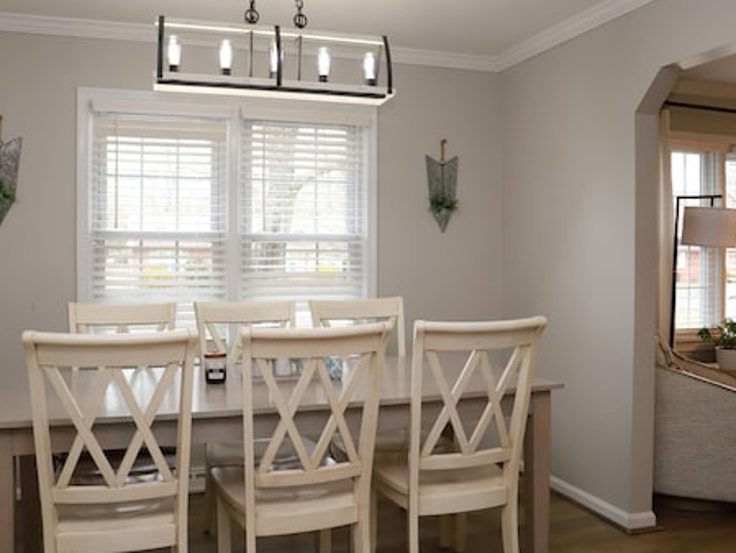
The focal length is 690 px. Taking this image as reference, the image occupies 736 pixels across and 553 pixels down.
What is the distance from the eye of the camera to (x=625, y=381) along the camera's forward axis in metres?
3.52

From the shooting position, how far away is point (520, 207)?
176 inches

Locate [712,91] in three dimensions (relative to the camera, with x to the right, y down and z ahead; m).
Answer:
(2.48, -1.33, 5.05)

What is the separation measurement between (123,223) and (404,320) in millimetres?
1715

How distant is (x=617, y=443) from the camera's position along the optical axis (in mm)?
3596

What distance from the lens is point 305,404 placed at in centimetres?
250

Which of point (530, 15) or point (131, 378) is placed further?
point (530, 15)

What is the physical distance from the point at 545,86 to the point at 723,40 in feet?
4.27

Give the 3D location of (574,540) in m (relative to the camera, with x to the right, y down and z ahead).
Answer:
(0.99, 1.26, 3.33)

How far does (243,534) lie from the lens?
11.1ft

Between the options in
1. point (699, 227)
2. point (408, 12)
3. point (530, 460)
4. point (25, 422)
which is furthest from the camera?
point (699, 227)

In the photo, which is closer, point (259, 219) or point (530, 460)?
point (530, 460)

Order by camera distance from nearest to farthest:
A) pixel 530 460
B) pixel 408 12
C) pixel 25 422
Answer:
pixel 25 422
pixel 530 460
pixel 408 12

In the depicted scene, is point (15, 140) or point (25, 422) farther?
point (15, 140)

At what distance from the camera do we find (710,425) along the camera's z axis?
11.7ft

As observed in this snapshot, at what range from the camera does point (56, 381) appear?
2.06 metres

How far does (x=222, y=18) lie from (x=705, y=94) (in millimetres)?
3454

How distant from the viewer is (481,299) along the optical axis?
464 cm

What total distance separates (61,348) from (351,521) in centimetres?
115

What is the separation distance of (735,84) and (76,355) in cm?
488

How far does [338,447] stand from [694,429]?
72.9 inches

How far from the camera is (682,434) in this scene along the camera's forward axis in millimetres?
3616

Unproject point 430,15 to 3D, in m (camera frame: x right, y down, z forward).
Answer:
(0.34, -1.41, 3.78)
